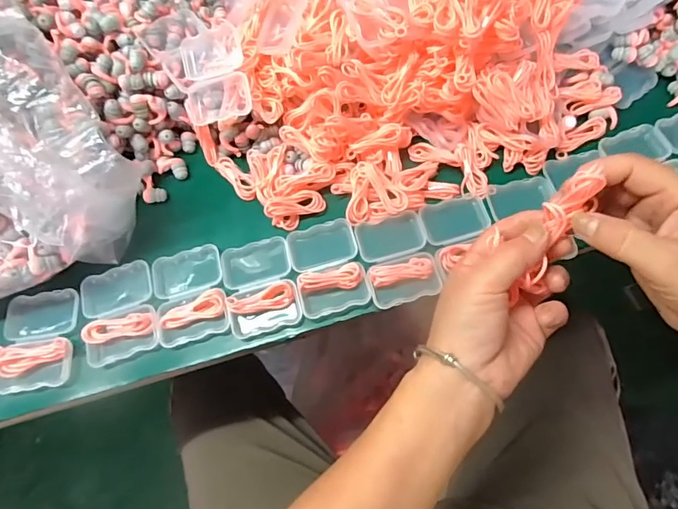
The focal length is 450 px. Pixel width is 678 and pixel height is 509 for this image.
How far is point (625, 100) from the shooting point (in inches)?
15.91

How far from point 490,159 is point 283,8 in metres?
0.223

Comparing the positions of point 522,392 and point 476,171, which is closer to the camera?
point 476,171

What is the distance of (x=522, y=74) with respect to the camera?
1.219 feet

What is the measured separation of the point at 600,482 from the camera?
1.391 feet

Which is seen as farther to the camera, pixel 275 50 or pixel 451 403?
pixel 275 50

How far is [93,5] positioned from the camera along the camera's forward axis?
404mm

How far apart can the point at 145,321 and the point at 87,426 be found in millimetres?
949

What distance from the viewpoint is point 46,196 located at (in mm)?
321

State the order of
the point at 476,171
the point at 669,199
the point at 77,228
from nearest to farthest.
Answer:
the point at 669,199 → the point at 77,228 → the point at 476,171

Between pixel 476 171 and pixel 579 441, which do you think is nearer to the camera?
pixel 476 171

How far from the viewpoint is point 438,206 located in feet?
1.243

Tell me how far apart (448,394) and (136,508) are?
106.9 centimetres

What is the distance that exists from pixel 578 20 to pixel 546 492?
16.99 inches

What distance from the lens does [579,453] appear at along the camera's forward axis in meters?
0.443

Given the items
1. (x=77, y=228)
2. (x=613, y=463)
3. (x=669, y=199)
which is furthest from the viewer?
(x=613, y=463)

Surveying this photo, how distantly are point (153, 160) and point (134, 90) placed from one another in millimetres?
62

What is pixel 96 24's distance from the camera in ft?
1.271

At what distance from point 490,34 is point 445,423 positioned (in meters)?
0.295

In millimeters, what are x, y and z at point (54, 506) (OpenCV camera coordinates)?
(-634, 558, 1075)

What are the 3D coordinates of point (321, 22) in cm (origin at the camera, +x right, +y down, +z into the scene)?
(-1.4, -19.7, 37.6)

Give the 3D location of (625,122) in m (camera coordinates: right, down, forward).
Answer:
(0.260, -0.120, 0.395)

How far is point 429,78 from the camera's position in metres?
0.372
